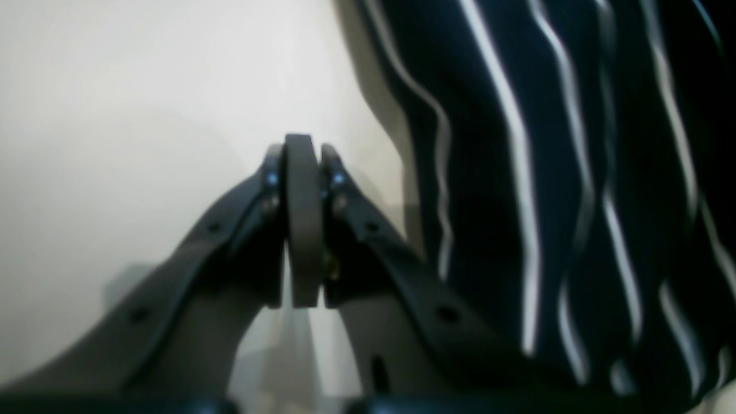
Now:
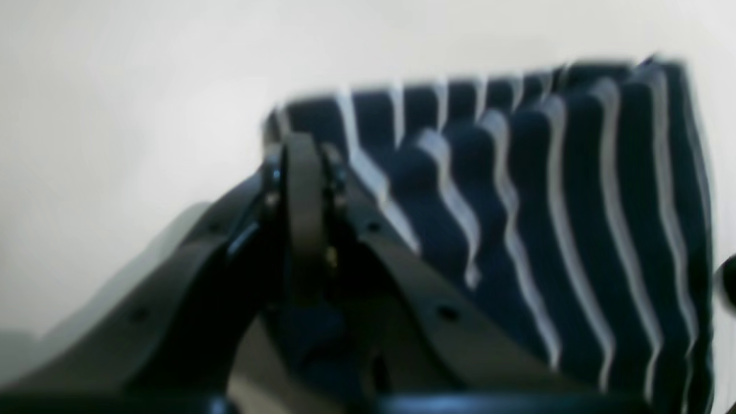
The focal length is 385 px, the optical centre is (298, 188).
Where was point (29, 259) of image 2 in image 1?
out of view
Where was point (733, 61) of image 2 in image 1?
out of view
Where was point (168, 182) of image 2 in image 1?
[106, 74]
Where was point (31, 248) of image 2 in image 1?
out of view
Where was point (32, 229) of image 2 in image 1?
out of view
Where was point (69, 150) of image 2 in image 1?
out of view
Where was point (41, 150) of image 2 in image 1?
out of view
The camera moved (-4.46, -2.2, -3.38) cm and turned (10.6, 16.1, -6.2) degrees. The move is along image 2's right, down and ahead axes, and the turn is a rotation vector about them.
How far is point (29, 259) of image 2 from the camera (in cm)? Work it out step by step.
In image 1: out of view, so can't triangulate
Depth by eye ≈ 12.4 cm
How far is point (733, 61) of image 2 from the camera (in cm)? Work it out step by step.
In image 1: out of view, so can't triangulate
Depth by eye ≈ 28.7 cm
